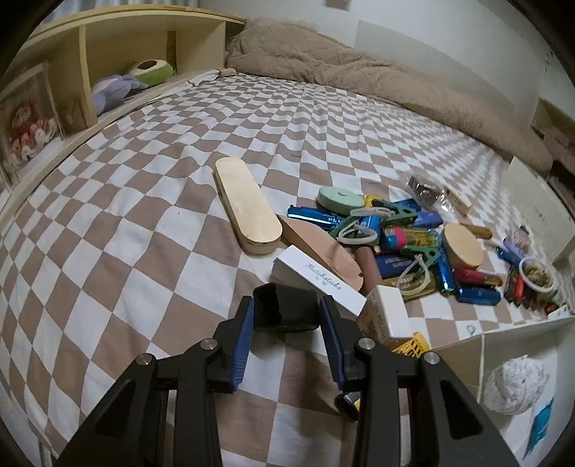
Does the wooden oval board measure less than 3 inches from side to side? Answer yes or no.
Yes
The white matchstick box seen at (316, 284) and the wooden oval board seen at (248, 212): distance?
The wooden oval board lies at a distance from the white matchstick box seen at (316, 284) of about 3.3 inches.
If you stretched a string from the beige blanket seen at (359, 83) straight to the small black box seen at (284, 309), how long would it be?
The small black box seen at (284, 309) lies at a distance from the beige blanket of about 38.0 inches.
